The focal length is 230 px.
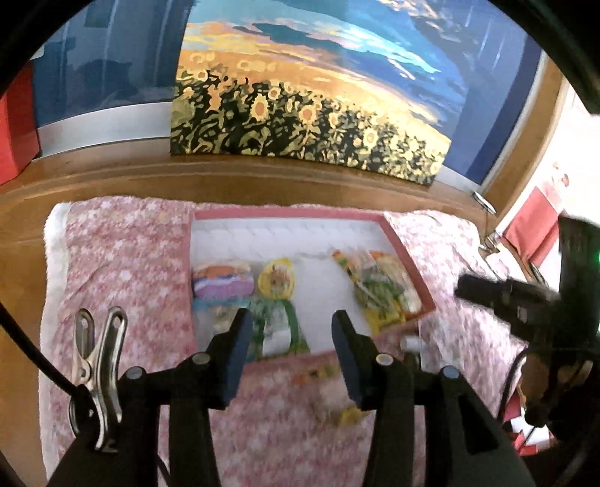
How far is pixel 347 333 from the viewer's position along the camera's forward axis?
0.093 meters

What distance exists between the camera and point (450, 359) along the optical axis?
0.675 feet

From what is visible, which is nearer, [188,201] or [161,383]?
[161,383]

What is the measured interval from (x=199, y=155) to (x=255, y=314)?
19.7cm

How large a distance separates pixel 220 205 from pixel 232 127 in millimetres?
98

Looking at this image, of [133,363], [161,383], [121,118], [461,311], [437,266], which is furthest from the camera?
[437,266]

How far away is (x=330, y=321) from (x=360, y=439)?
0.431 ft

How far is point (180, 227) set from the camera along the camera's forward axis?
24.9 centimetres

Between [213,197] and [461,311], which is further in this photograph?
[461,311]

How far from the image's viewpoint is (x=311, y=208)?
299 mm

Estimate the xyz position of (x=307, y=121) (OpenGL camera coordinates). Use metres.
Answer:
(0.023, 0.173, -0.260)

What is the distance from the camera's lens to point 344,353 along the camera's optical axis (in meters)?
0.089

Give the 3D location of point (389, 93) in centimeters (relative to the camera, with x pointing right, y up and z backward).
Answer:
(14.6, 23.9, -25.3)

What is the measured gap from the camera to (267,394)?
6.70 inches

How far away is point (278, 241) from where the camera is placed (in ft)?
0.933

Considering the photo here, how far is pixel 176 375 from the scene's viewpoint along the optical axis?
0.064m

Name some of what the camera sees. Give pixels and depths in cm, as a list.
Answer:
- green packet (276, 326): 18.6 cm
- sunflower painting (308, 124): 26.2 cm
- pink floral cloth (120, 255): 20.6 cm
- round yellow packet (276, 281): 23.0 cm
- pink-rimmed tray (407, 259): 29.8 cm

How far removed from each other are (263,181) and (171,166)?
114 millimetres
